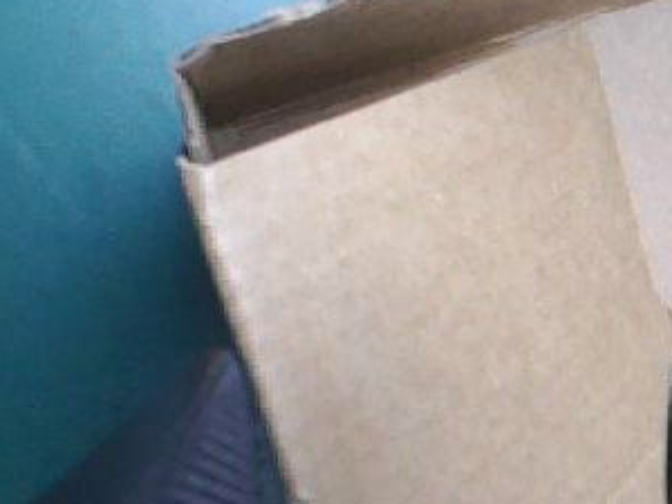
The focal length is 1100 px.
depth at the point at (119, 294) ... 10 inches
range to the point at (48, 375) ... 10 inches
the point at (628, 54) z-depth ... 10 inches
